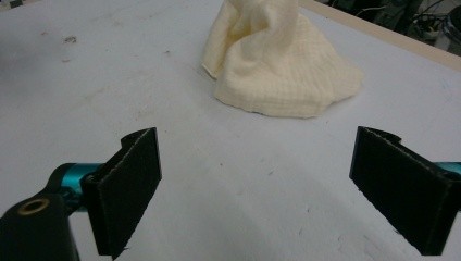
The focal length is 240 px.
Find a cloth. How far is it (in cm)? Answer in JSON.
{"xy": [281, 72], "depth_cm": 27.0}
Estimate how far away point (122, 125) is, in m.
0.243
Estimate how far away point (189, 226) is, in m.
0.179
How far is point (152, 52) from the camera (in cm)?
32.5
